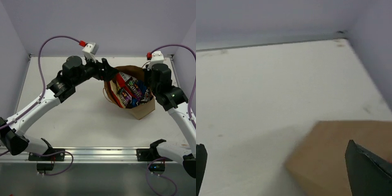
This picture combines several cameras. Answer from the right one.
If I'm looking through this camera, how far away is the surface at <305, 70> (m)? 0.69
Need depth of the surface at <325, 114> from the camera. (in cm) 64
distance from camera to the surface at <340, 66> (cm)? 77
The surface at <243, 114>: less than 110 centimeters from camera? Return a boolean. True
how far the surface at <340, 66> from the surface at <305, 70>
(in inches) 5
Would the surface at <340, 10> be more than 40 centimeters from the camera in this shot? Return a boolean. True
